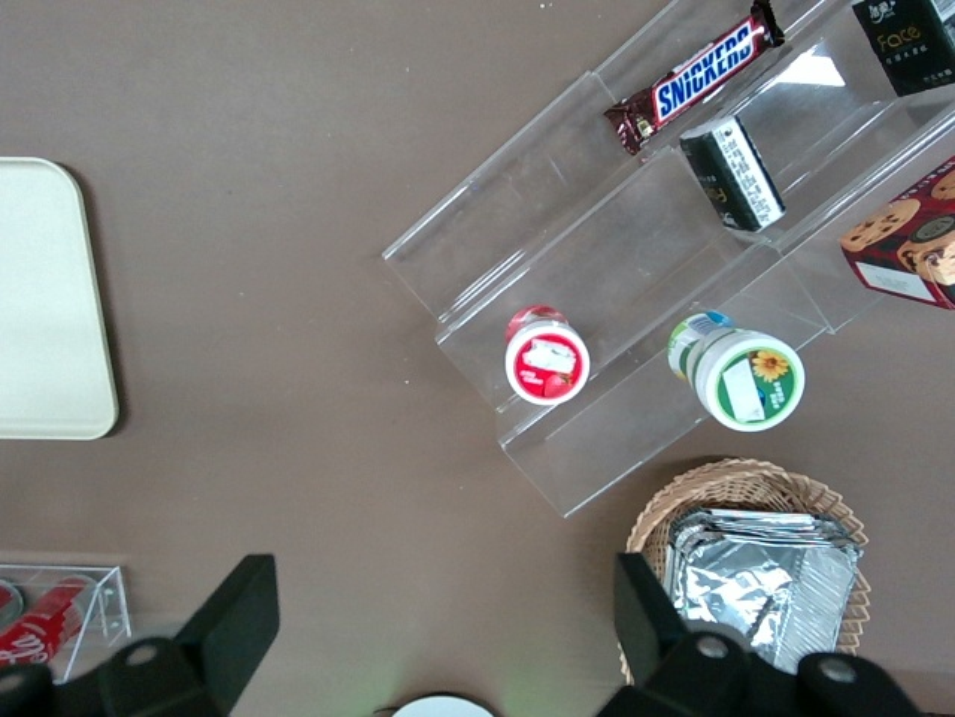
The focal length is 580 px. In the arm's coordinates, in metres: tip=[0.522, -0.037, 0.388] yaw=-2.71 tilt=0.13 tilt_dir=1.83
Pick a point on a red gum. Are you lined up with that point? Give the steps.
Red gum: at (546, 357)
Going straight down, the gripper lands at: (481, 328)
Offset right in the picture ≈ 0.044 m
Offset up in the picture ≈ -0.003 m
Picture right, in the arm's axes = (cos(yaw), sin(yaw)) = (cos(-2.71), sin(-2.71)) = (-0.908, -0.418)
Picture up, in the arm's axes = (-sin(yaw), cos(yaw)) = (0.418, -0.908)
Move = offset right × picture right + offset up × picture up = 0.044 × (-0.908, -0.418) + (-0.003) × (0.418, -0.908) = (-0.041, -0.016) m
Goal = tip + move = (0.522, -0.037) + (-0.041, -0.016) = (0.481, -0.053) m
Distance to move = √((-0.041)² + (-0.016)²) = 0.044 m
Lined up (within 0.02 m)? 0.044 ≥ 0.02, so no
